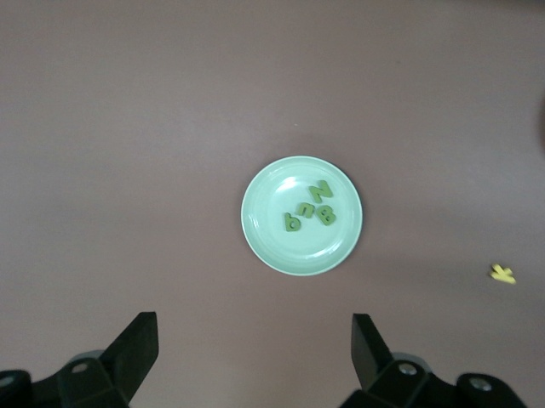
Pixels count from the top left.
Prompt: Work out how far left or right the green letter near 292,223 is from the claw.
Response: 1.5 inches right

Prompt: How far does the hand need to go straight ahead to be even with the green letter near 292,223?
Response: 15.9 inches

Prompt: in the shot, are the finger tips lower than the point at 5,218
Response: yes

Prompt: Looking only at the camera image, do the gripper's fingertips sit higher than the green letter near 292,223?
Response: no

